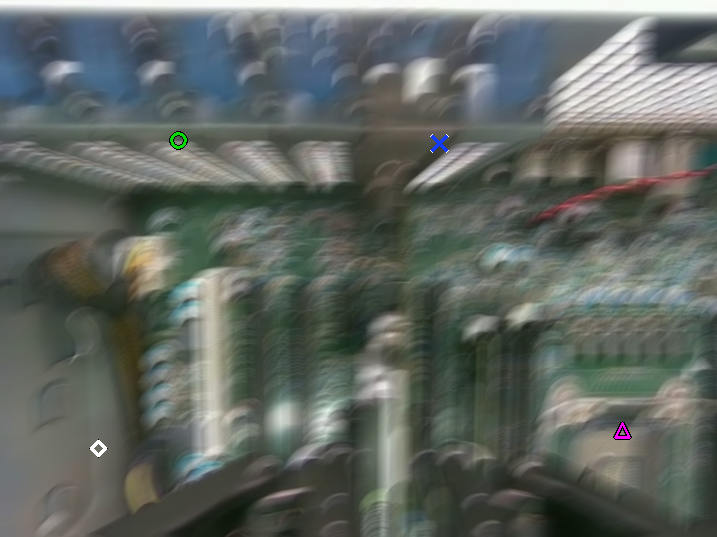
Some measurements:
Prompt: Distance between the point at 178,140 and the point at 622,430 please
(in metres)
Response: 0.234 metres.

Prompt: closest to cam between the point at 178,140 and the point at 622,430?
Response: The point at 178,140.

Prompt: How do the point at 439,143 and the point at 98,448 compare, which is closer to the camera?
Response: The point at 439,143.

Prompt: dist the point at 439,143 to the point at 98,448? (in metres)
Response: 0.181 metres.

